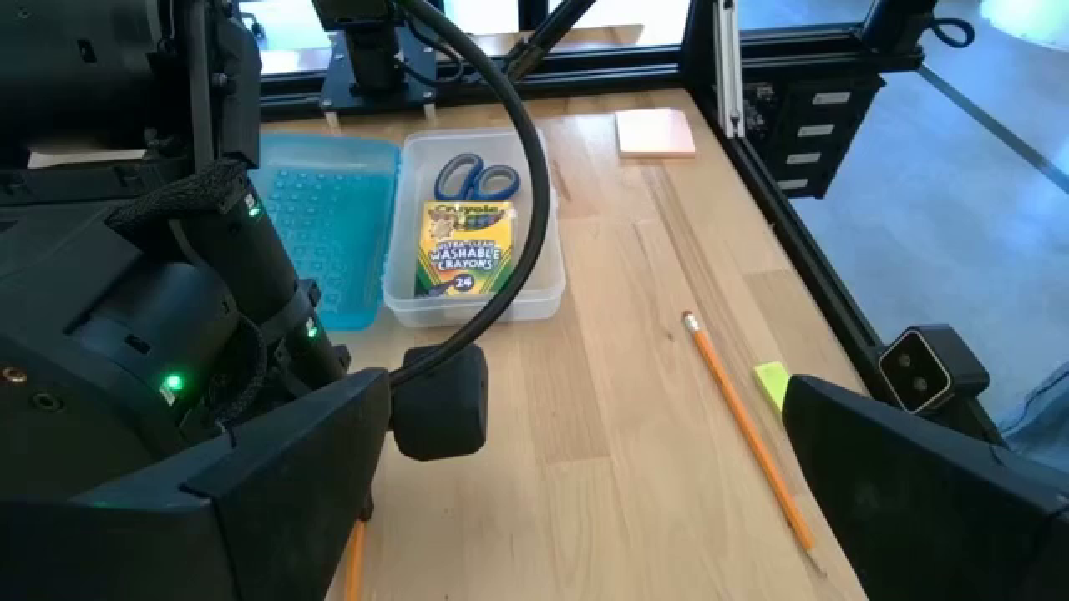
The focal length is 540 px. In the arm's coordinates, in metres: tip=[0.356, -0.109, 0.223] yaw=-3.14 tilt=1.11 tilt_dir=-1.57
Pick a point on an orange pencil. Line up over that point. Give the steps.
Orange pencil: pixel (799, 526)
Where the gripper would land: below the image
Gap right in the image ≈ 0.141 m
Gap up in the image ≈ 0.060 m
Image right, in the arm's axes = (cos(yaw), sin(yaw)) = (cos(-3.14), sin(-3.14)) = (-1.000, -0.002)
Image up, in the arm's axes = (-sin(yaw), cos(yaw)) = (0.002, -1.000)
Move = gap right × image right + gap up × image up = 0.141 × (-1.000, -0.002) + 0.060 × (0.002, -1.000) = (-0.141, -0.060) m
Target = tip + move = (0.356, -0.109) + (-0.141, -0.060) = (0.215, -0.169) m
Distance to move = √((-0.141)² + (-0.060)²) = 0.153 m
Lined up to begin with (within 0.02 m)? 0.153 ≥ 0.02, so no
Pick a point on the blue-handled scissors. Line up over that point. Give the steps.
Blue-handled scissors: pixel (470, 181)
Where the gripper would land: below the image
Gap right in the image ≈ -0.074 m
Gap up in the image ≈ 0.371 m
Image right, in the arm's axes = (cos(yaw), sin(yaw)) = (cos(-3.14), sin(-3.14)) = (-1.000, -0.002)
Image up, in the arm's axes = (-sin(yaw), cos(yaw)) = (0.002, -1.000)
Move = gap right × image right + gap up × image up = -0.074 × (-1.000, -0.002) + 0.371 × (0.002, -1.000) = (0.075, -0.371) m
Target = tip + move = (0.356, -0.109) + (0.075, -0.371) = (0.431, -0.480) m
Distance to move = √(0.075² + (-0.371)²) = 0.379 m
Lined up to begin with (within 0.02 m)? 0.379 ≥ 0.02, so no
